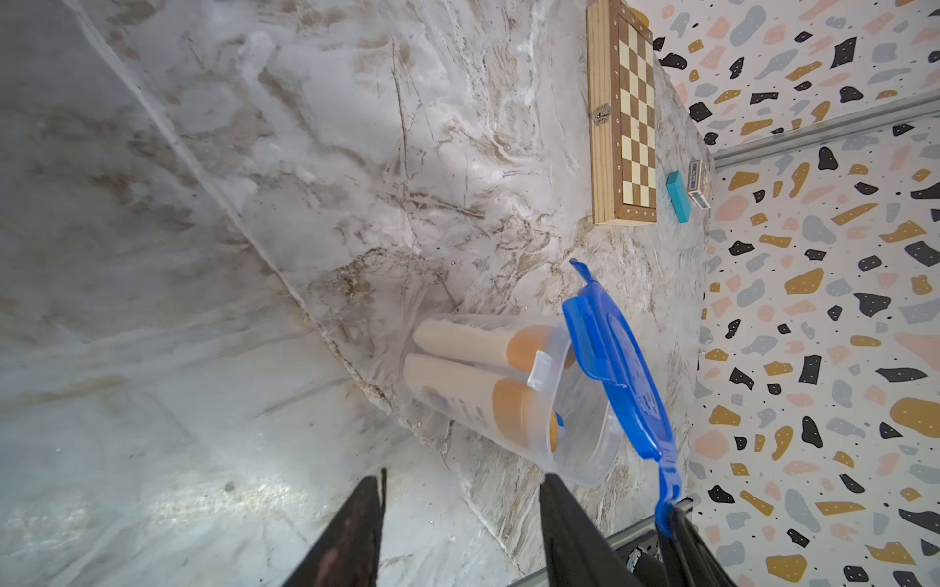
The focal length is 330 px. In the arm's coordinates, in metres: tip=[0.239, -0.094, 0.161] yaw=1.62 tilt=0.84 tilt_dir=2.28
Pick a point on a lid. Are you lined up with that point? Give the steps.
Lid: at (608, 353)
Where the gripper would land if lowered vertically: (307, 392)
Gap right in the picture ≈ 0.087 m
Gap up in the picture ≈ 0.030 m
Picture right, in the arm's axes = (cos(yaw), sin(yaw)) = (cos(1.62), sin(1.62)) = (-0.049, 0.999)
Picture up, in the arm's axes = (-sin(yaw), cos(yaw)) = (-0.999, -0.049)
Move = gap right × picture right + gap up × picture up = 0.087 × (-0.049, 0.999) + 0.030 × (-0.999, -0.049) = (-0.034, 0.085) m
New position = tip + move = (0.239, -0.094) + (-0.034, 0.085) = (0.205, -0.009) m
Distance to move = √((-0.034)² + 0.085²) = 0.092 m
Lined up (within 0.02 m)? 0.092 ≥ 0.02, so no
